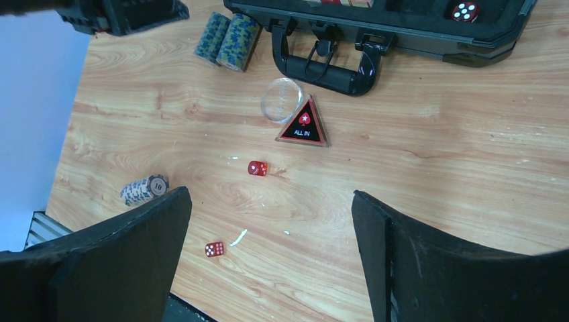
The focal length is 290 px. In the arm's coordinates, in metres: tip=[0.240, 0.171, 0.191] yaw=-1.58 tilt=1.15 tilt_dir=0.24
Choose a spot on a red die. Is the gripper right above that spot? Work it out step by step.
Red die: pixel (257, 167)
Going straight down, the gripper lands at: (361, 207)
Error right in the picture: about -0.119 m
Error up in the picture: about 0.051 m
Picture right, in the arm's axes = (cos(yaw), sin(yaw)) = (cos(-1.58), sin(-1.58)) = (-0.009, -1.000)
Picture up, in the arm's axes = (-sin(yaw), cos(yaw)) = (1.000, -0.009)
Move = error right * picture right + error up * picture up = -0.119 * (-0.009, -1.000) + 0.051 * (1.000, -0.009) = (0.052, 0.119) m
Target = tip + move = (0.240, 0.171) + (0.052, 0.119) = (0.292, 0.290) m
Length of the move = sqrt(0.052^2 + 0.119^2) = 0.130 m
Lined up (within 0.02 m)? 0.130 >= 0.02, so no
